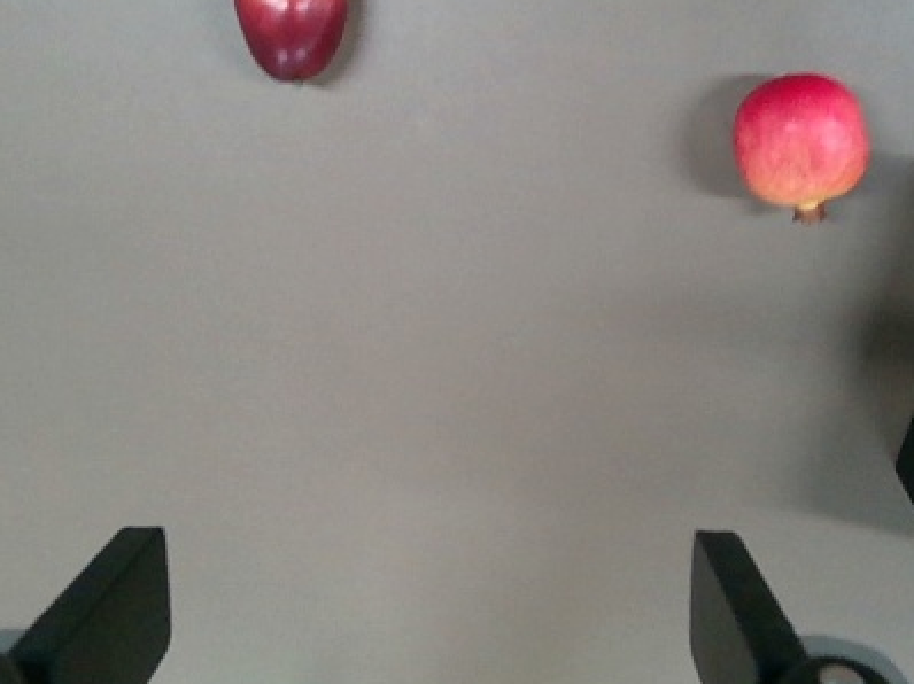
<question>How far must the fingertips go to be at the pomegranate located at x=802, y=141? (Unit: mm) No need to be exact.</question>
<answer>approx. 394 millimetres</answer>
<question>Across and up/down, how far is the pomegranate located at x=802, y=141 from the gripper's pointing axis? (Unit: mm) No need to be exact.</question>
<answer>185 millimetres right, 89 millimetres up</answer>
